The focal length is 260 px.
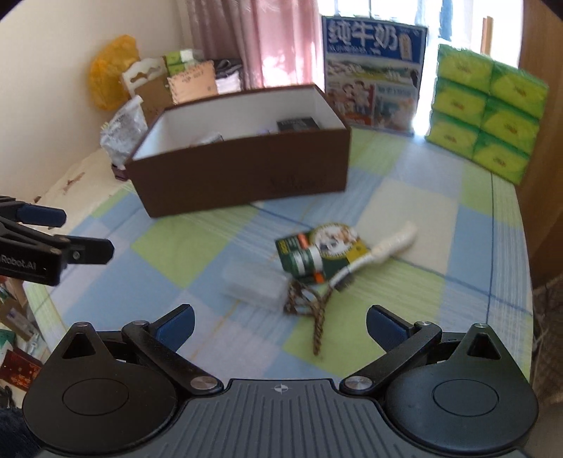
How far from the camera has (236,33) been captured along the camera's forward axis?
1278 millimetres

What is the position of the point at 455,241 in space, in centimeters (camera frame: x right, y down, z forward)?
(26.1, -0.4, 33.2)

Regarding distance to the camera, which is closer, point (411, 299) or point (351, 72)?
point (411, 299)

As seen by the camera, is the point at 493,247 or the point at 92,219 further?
the point at 92,219

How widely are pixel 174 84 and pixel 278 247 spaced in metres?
1.124

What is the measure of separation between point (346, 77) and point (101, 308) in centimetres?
63.3

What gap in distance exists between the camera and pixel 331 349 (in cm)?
25.7

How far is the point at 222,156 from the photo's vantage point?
34.7 cm

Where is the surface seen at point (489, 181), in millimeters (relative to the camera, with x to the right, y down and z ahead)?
(444, -132, 419)

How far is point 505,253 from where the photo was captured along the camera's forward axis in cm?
30.5

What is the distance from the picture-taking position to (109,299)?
0.311 metres

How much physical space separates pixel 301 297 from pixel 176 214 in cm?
25.8

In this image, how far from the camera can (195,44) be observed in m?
1.489

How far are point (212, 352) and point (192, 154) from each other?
25.7 centimetres

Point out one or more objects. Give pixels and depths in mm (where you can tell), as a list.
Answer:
- clear plastic case (253, 284)
- white brush (380, 252): 302 mm
- brown box (246, 180): 384 mm
- patterned cord (313, 307)

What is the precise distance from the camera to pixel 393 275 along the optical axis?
310 mm

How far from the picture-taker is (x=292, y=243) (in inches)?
14.09

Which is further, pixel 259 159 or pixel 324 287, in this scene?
pixel 259 159
